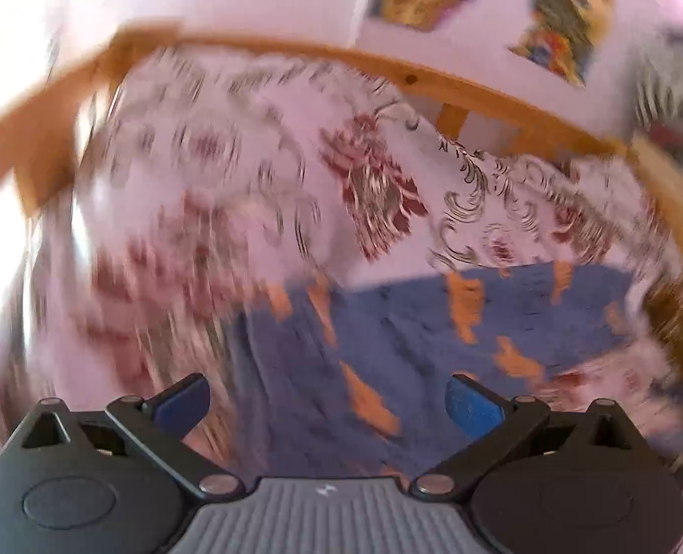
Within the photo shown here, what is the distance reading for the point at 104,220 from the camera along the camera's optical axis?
8.52 inches

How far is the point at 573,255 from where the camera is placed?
19.13 inches

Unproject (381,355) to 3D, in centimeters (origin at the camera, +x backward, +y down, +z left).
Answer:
(-33.6, 7.2, -3.7)

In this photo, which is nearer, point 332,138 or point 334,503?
point 334,503

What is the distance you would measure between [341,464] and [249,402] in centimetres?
8.4

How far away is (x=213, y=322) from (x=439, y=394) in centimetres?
21.8

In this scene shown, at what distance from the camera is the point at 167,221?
238 millimetres

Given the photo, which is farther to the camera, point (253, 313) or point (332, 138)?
point (332, 138)

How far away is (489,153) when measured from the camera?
683 millimetres

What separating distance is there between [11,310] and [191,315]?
0.385 ft

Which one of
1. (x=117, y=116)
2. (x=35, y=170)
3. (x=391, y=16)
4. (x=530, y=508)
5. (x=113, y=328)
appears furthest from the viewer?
(x=391, y=16)

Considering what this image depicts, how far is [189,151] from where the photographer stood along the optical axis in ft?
0.958

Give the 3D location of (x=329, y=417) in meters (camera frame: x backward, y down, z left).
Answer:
(-0.230, 0.092, 0.007)

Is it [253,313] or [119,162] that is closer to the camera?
[253,313]

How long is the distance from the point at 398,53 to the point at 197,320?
23.28 inches

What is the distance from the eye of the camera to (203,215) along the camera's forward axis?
25.7 cm

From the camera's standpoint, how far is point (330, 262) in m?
0.354

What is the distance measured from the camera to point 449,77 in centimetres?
56.0

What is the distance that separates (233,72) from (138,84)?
0.358 ft

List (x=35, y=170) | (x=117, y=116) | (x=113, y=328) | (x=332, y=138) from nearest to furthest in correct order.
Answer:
(x=113, y=328) → (x=35, y=170) → (x=117, y=116) → (x=332, y=138)

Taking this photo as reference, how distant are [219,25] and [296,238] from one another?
17.36 inches

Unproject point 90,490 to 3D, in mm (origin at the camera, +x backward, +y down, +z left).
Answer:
(-46, 38, 44)

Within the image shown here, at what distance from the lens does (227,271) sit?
0.807 feet
